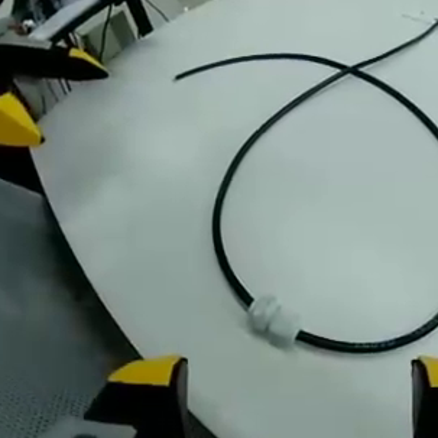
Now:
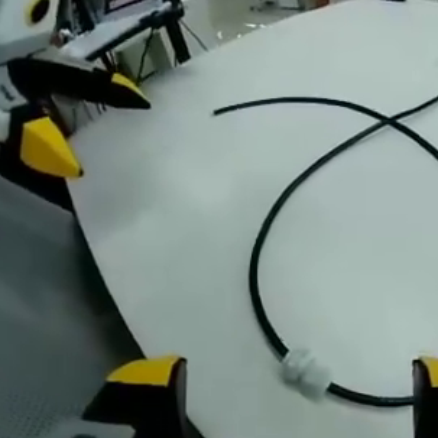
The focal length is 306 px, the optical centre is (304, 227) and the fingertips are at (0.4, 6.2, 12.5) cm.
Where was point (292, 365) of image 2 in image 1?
[258, 313]
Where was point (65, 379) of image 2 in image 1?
[47, 363]
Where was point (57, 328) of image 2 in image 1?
[39, 317]
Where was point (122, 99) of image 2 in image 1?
[81, 72]
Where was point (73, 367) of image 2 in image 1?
[57, 354]
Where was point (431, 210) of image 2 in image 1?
[399, 155]
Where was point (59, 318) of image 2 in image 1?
[41, 307]
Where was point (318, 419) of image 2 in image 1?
[290, 370]
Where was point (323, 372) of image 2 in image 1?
[291, 320]
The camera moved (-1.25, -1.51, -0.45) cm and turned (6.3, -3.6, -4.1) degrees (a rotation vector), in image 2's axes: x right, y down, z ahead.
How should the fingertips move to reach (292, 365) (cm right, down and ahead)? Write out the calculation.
Same point in image 1: (258, 313)
Lens distortion: noticeable, but triangulation still works here
Corrected for the turn = (258, 313) rotated by (-6.3, 3.6, 4.1) degrees = (269, 347)
Disparity in x = 269 - 292 = -23 px
Pixels from centre = 269 - 304 = -35 px
Depth = (focal length * move right - pixels from centre * move ahead) / disparity = (306 * (-1.25) - (-35) * (-0.45)) / (-23) = (-382.5 - 15.75) / (-23) = -398.25 / (-23) = 17.3 cm
Right of the camera ≈ -0.7 cm
Down from the camera ≈ 8.4 cm
Offset = (right, down, depth) - fingertips = (-0.7, 8.4, 17.3) - (0.4, 6.2, 12.5) = (-1.1, 2.2, 4.8) cm
Would the fingertips close on that exact spot? no
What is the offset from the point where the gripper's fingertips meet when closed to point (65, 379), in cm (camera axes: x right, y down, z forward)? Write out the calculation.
Same point in image 1: (47, 363)
Lens distortion: too large to triangulate
Depth ≈ 15.8 cm
Right of the camera ≈ -18.3 cm
Down from the camera ≈ 11.7 cm
Offset = (right, down, depth) - fingertips = (-18.3, 11.7, 15.8) - (0.4, 6.2, 12.5) = (-18.7, 5.5, 3.3) cm
Would the fingertips close on that exact spot? no
